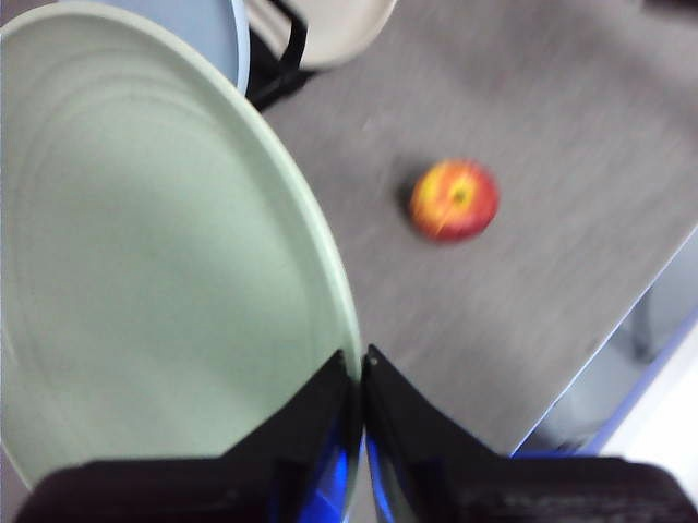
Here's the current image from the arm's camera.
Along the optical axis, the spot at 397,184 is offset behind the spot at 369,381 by 35.8 centimetres.
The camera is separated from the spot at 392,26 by 52.5 centimetres.
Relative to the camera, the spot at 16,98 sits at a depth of 16.3 centimetres.
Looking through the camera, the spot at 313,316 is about 14.2 centimetres away.
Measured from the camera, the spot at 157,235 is 16.3 centimetres away.
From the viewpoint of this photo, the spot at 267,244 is 14.2 centimetres away.
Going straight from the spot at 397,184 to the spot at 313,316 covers 34.0 centimetres.
